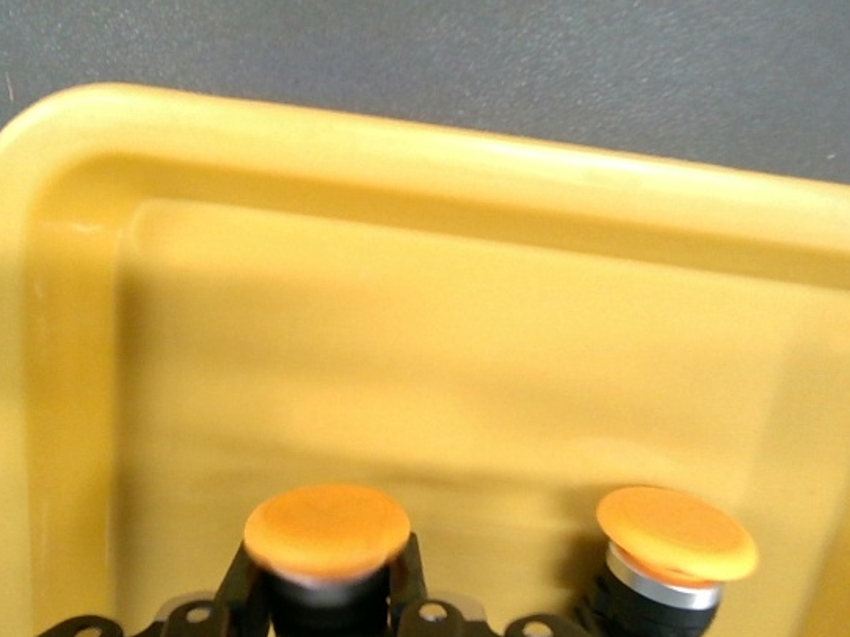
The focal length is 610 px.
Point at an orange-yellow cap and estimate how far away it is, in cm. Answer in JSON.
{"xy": [316, 532], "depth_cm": 13.5}
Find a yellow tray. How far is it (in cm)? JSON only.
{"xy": [236, 303], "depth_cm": 17.2}
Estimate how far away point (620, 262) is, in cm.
16.6
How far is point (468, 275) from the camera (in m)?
0.17
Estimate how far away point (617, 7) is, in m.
0.15
